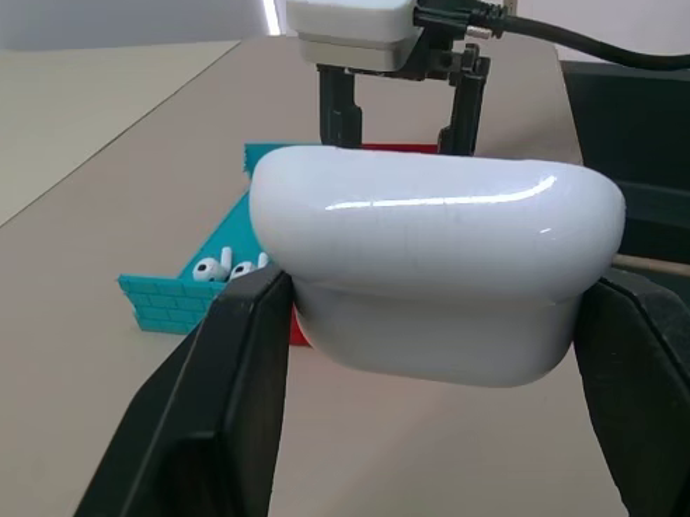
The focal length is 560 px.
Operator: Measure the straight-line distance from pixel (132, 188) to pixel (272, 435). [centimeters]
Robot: about 36.0 cm
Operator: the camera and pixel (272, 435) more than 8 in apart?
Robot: nope
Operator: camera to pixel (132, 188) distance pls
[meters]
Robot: about 0.406 m
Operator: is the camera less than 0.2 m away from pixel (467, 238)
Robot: yep
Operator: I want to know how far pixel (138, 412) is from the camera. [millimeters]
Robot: about 65 mm
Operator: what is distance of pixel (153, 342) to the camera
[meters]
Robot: about 0.266 m
